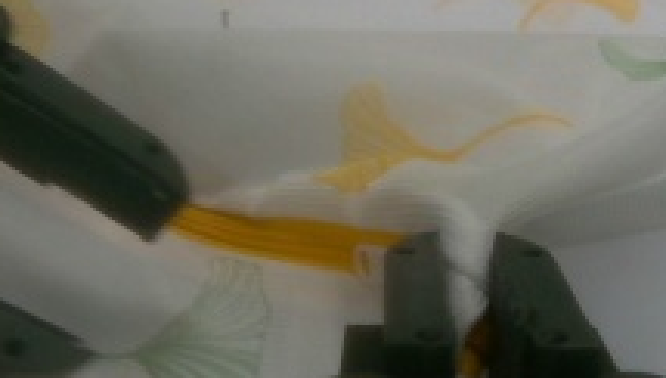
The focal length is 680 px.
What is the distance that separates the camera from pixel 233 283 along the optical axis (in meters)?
0.17

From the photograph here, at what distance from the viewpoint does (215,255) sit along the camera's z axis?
17.3 cm

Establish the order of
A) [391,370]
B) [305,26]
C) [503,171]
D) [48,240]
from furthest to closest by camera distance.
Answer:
[305,26] → [48,240] → [503,171] → [391,370]

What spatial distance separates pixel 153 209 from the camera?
13.1 cm

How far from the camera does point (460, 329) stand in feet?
0.31

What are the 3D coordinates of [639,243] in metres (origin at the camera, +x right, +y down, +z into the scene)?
(0.095, 0.017, 0.200)

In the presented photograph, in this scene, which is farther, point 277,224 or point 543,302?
point 277,224

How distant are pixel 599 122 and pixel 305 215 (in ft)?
0.25

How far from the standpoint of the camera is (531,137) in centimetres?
15.7

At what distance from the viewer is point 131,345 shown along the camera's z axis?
0.17 metres

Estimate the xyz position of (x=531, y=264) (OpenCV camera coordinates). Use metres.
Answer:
(0.028, 0.011, 0.094)

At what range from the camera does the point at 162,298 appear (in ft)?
0.56

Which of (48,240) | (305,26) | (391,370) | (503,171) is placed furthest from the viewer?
(305,26)

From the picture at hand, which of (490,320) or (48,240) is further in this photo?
(48,240)

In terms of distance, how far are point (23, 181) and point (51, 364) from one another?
9.2 cm

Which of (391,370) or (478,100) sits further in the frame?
(478,100)

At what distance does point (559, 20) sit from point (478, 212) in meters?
0.17

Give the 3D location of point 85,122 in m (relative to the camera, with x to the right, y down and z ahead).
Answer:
(-0.047, -0.012, 0.134)

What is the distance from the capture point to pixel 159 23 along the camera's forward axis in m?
0.25

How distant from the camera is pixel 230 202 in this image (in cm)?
16.9

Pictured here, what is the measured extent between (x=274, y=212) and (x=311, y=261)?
0.01 meters

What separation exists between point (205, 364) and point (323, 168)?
0.06 metres
